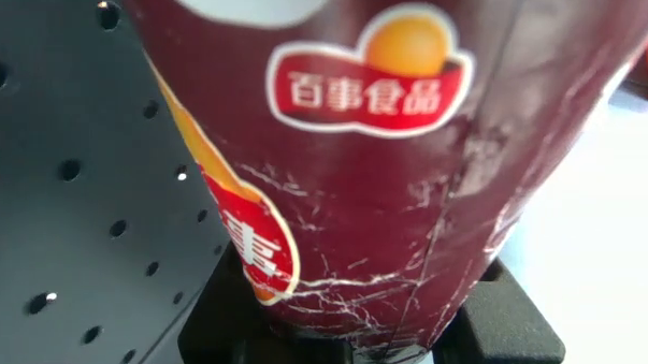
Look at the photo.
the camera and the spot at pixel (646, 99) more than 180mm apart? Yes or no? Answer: yes
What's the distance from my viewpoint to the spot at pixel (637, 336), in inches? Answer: 8.0
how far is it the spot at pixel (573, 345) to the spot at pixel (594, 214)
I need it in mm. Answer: 111
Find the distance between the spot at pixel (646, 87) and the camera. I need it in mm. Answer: 358
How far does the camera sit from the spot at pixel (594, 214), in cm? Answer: 26.0
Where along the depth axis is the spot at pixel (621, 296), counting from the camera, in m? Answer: 0.218
